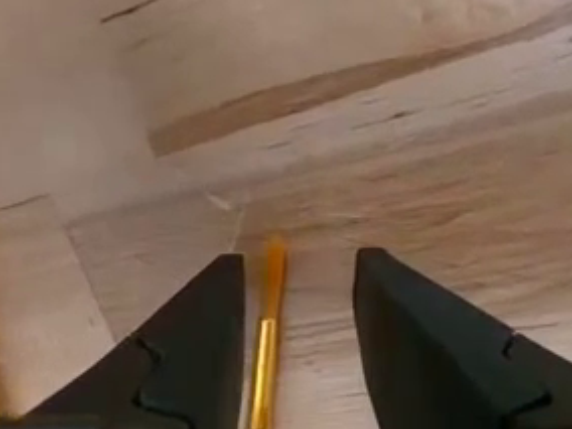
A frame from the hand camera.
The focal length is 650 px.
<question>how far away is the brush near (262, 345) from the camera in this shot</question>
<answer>96mm</answer>
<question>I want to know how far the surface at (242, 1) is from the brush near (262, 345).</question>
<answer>49mm</answer>
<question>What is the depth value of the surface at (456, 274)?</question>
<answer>91mm</answer>
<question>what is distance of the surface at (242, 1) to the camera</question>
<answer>77mm</answer>
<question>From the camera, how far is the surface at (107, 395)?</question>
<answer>61mm</answer>
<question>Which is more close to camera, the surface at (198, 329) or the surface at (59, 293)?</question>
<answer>the surface at (198, 329)</answer>
